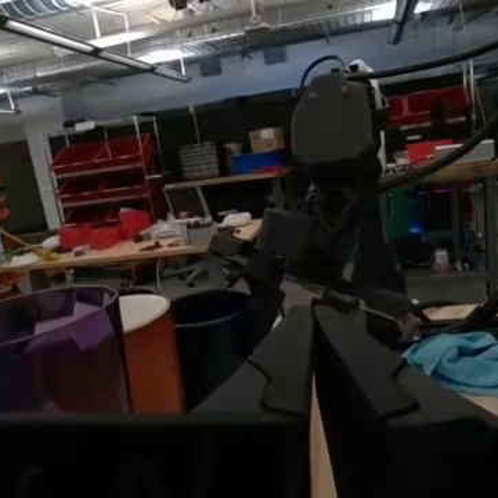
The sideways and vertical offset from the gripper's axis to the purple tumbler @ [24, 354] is 119 mm left and 51 mm down.
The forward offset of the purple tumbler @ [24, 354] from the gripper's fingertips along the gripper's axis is 67 mm.
